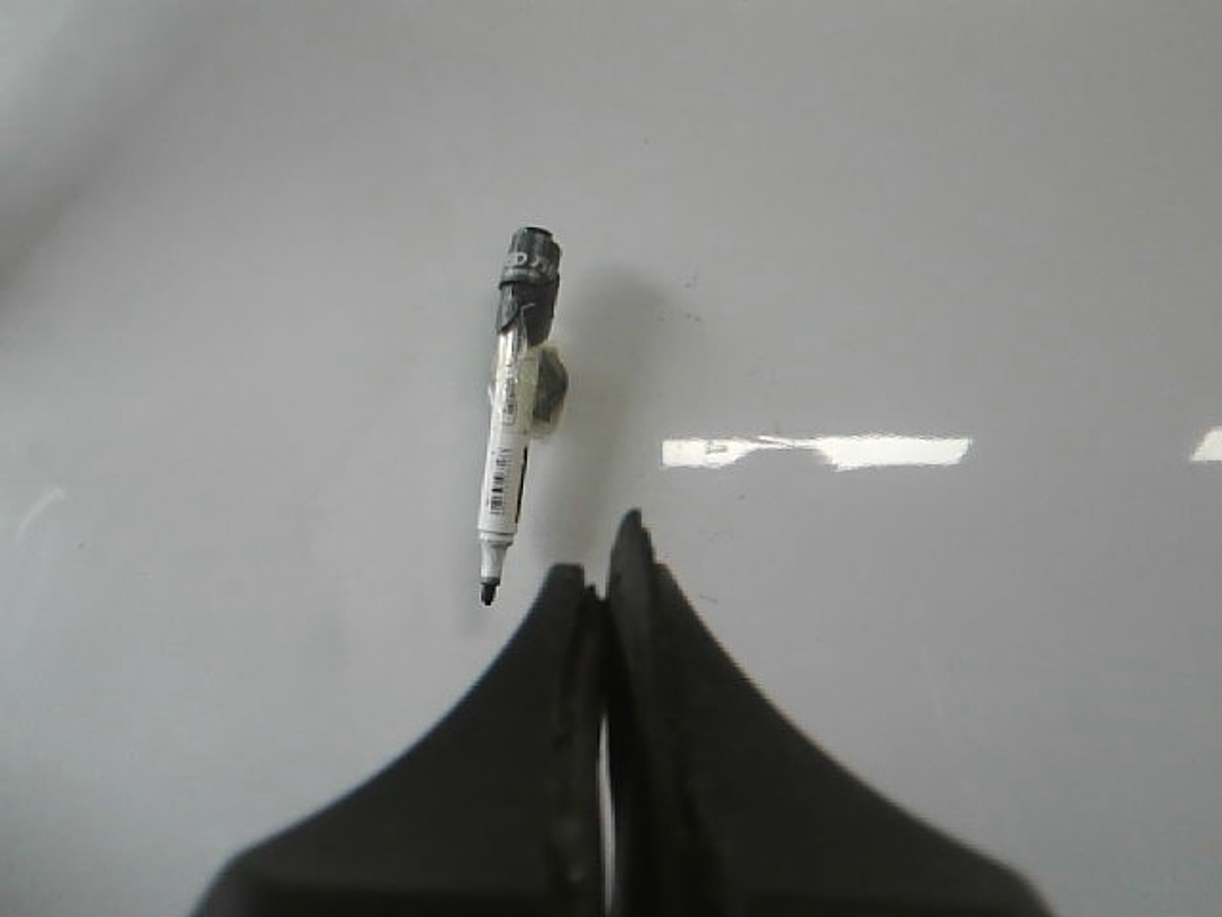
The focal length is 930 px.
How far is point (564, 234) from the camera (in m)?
0.373
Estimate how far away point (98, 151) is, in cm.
37.3
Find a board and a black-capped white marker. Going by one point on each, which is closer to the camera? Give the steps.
Board: at (917, 230), depth ≈ 37.5 cm
Black-capped white marker: at (512, 430), depth ≈ 34.1 cm
Compare the depths: 34.1 < 37.5
Closer to the camera: black-capped white marker
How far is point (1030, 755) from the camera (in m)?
0.355
